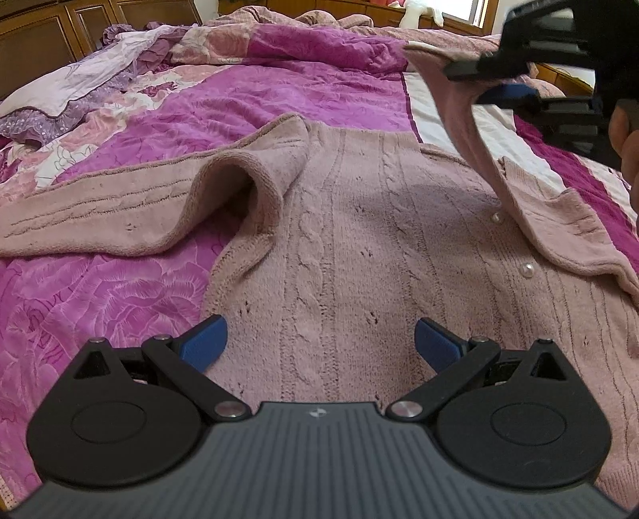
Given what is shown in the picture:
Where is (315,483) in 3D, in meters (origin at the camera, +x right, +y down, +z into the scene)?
(-0.001, 0.040, 0.039)

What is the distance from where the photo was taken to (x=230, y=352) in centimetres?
13.7

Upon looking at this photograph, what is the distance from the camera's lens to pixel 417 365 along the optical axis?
0.152 m

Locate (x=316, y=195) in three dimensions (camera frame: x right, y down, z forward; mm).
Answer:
(-3, -43, 237)

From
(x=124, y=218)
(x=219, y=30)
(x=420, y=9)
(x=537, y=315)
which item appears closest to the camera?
(x=537, y=315)

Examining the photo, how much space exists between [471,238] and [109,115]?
0.501 meters

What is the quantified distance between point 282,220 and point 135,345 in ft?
0.427

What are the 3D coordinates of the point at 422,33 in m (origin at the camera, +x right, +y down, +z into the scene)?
(0.399, -0.839, 0.884)

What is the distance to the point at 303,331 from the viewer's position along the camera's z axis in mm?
155

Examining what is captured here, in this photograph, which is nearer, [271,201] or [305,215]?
[271,201]

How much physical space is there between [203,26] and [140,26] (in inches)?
27.79

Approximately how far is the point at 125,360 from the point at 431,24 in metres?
2.554

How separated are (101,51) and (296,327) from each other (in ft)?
2.706

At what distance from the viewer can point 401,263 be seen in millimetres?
200

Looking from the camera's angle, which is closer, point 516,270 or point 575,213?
point 516,270

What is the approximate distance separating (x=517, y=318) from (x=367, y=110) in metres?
0.388

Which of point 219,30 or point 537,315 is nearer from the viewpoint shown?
point 537,315

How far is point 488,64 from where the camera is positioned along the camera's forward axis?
0.378 feet

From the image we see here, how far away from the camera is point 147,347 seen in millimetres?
80

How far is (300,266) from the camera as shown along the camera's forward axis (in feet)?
0.618

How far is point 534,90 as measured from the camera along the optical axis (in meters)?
0.123

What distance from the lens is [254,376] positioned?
5.10 inches

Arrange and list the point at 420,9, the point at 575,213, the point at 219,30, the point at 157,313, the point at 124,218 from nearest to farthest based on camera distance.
the point at 157,313 → the point at 124,218 → the point at 575,213 → the point at 219,30 → the point at 420,9
